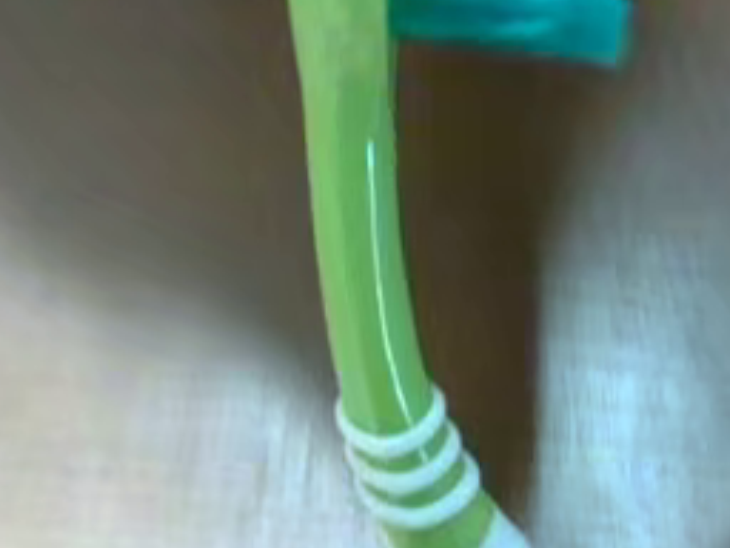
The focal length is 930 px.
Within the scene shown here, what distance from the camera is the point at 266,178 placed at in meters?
0.075

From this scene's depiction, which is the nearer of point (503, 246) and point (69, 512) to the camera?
point (503, 246)

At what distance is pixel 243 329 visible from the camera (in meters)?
0.084

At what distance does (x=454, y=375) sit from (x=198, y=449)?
0.028 meters

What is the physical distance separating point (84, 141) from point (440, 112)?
28mm

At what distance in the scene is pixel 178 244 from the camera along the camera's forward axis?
0.080m

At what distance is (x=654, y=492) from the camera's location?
92mm

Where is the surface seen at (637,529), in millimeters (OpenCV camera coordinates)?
(29, 27, 95)

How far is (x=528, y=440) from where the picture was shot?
3.52 inches

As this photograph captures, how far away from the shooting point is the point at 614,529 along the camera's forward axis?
0.096 meters

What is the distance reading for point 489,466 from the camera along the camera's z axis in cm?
9.2

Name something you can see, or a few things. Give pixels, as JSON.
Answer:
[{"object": "green toothbrush", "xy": [363, 226]}]

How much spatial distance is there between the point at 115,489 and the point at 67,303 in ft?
0.079

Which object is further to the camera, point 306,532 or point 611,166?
point 306,532

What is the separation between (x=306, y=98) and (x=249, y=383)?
0.102ft

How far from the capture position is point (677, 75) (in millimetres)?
67

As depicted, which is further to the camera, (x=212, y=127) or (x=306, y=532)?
(x=306, y=532)

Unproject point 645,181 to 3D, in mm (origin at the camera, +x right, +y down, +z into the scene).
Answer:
(22, -7, 72)
